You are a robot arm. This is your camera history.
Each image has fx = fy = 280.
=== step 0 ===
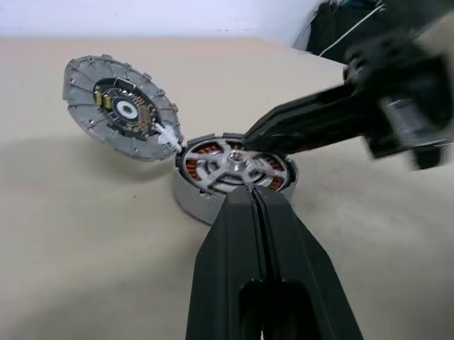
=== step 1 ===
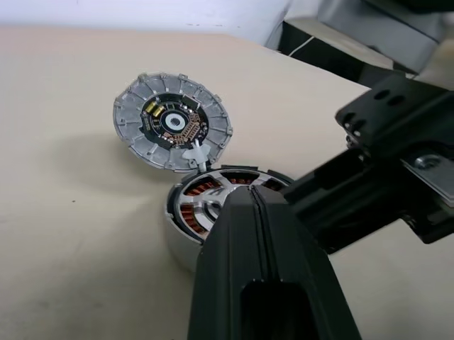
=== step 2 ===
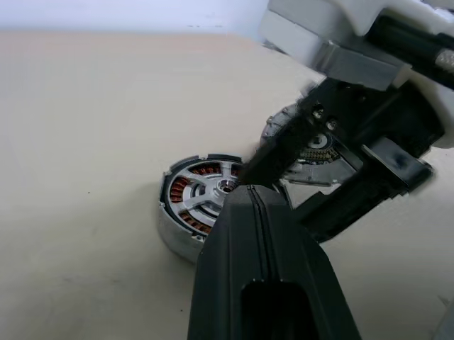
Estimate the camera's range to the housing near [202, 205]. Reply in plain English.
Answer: The camera is 7.2 inches from the housing near [202, 205].
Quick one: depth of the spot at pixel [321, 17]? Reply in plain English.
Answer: The spot at pixel [321, 17] sits about 3.4 inches away.
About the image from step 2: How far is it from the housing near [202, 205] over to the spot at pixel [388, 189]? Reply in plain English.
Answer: Somewhere around 4.2 inches.
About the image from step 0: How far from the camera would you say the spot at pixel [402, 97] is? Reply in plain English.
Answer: It's roughly 5.2 inches from the lens.
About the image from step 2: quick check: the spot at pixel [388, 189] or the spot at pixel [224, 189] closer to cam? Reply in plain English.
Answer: It looks like the spot at pixel [388, 189] is nearer.
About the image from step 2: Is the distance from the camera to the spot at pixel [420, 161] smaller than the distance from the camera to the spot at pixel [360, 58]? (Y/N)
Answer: N
